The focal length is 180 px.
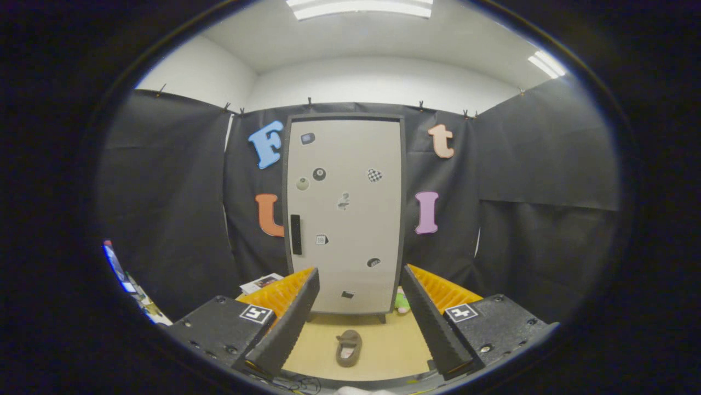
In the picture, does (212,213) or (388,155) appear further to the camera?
(212,213)

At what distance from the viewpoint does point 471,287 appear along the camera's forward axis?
96.6cm

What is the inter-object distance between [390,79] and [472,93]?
879mm

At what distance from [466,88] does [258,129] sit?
1992 millimetres

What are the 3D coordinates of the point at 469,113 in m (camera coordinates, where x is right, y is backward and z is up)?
(1.024, -1.147, 0.879)

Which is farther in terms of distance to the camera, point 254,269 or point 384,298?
point 254,269

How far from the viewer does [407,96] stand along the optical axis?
3.861 feet

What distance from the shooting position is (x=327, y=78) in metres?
1.19

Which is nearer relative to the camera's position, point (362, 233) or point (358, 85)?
point (362, 233)

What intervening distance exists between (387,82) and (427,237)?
1.50 metres

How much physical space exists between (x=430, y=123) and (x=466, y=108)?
0.54 metres

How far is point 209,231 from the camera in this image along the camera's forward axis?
2.802ft

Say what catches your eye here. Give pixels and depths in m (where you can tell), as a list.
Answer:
- flat printed sheet (262, 282): 0.732 m
- tall pale shoe cabinet (345, 214): 0.506 m
- brown shoe (348, 348)
- dark vertical handle (296, 234): 0.497 m

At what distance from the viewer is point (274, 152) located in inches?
41.86

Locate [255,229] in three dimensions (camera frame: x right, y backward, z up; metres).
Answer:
(-0.688, -1.060, -0.234)

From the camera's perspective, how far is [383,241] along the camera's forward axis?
513mm

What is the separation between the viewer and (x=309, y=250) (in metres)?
0.51

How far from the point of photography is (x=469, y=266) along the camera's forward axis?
1.08 m
